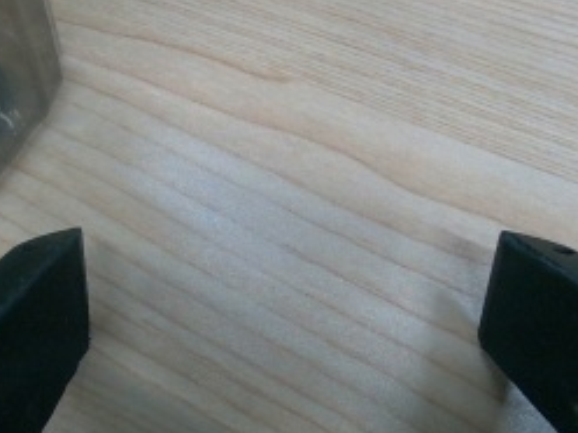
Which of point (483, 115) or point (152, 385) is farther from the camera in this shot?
point (483, 115)

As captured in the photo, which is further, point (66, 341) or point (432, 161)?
point (432, 161)

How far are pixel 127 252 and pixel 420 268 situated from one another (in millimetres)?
64

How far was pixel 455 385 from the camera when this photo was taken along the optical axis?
0.100 m

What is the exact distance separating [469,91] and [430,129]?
0.018 m

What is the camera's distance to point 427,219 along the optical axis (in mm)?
119

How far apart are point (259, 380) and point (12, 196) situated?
0.070 metres

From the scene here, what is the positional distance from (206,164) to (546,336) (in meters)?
0.078

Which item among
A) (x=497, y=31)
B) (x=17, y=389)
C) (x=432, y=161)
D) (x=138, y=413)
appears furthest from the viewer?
(x=497, y=31)

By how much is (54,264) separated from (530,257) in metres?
0.073

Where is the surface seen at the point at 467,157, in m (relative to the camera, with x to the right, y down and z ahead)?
(0.043, -0.014, 0.129)

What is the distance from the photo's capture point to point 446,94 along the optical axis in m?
0.138

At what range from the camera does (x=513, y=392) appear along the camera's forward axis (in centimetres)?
10.1

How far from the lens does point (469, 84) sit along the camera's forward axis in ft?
0.462

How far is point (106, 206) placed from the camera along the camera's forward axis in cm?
11.3

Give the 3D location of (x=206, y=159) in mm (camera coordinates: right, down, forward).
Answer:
(-20, -14, 122)

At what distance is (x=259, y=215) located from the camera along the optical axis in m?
0.115

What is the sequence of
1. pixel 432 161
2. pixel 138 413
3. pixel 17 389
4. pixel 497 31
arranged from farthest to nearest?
1. pixel 497 31
2. pixel 432 161
3. pixel 138 413
4. pixel 17 389

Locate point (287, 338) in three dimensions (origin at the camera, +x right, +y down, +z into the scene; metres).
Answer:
(0.000, 0.025, 0.101)

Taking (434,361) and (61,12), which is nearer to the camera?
(434,361)

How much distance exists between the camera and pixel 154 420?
91 millimetres

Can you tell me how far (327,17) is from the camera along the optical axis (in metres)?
0.150

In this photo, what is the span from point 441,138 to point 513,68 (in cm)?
3.4
